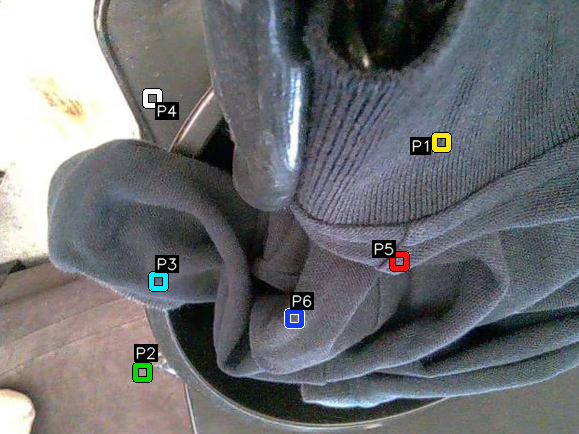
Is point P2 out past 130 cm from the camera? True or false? false
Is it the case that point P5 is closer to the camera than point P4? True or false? true
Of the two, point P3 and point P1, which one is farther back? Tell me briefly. Point P3 lies farther out.
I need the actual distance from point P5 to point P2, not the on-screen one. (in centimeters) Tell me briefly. Straight line: 56.7 cm.
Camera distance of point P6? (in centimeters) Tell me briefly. Point P6 sits about 12.2 cm away.
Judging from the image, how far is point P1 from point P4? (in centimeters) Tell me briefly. roughly 36.6 cm
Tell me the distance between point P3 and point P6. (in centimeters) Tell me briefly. Estimated: 5.6 cm.
